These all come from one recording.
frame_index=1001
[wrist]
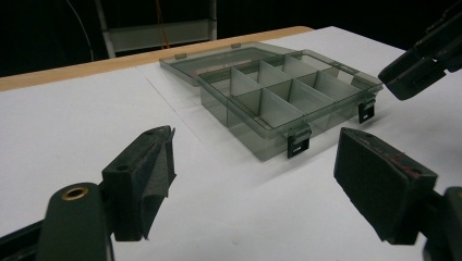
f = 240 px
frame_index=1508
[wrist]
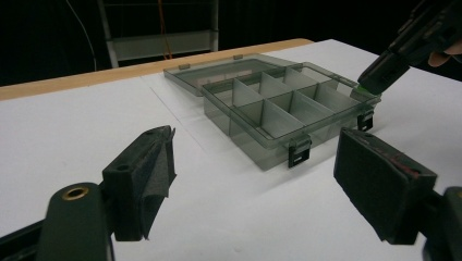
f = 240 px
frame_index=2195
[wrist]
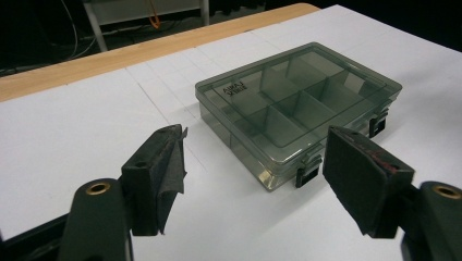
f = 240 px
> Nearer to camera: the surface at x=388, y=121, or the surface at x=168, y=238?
surface at x=168, y=238
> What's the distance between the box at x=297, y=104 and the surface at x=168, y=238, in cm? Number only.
19.3
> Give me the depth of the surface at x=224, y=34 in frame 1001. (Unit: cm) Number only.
179.1
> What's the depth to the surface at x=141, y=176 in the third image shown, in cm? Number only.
6.9
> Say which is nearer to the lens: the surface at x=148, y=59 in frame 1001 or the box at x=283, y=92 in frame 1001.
box at x=283, y=92 in frame 1001
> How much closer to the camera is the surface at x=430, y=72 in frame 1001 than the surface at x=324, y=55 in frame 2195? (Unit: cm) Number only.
11.0
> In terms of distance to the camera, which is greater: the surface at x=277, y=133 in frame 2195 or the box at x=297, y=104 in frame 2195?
box at x=297, y=104 in frame 2195
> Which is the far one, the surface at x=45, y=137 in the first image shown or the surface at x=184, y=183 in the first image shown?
surface at x=45, y=137 in the first image shown
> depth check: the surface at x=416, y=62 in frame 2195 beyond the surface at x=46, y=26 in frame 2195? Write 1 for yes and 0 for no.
0
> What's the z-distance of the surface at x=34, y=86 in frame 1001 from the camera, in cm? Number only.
33.0
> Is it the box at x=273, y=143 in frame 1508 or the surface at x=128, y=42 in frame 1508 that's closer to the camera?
box at x=273, y=143 in frame 1508
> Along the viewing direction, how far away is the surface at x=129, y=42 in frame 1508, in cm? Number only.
160.1
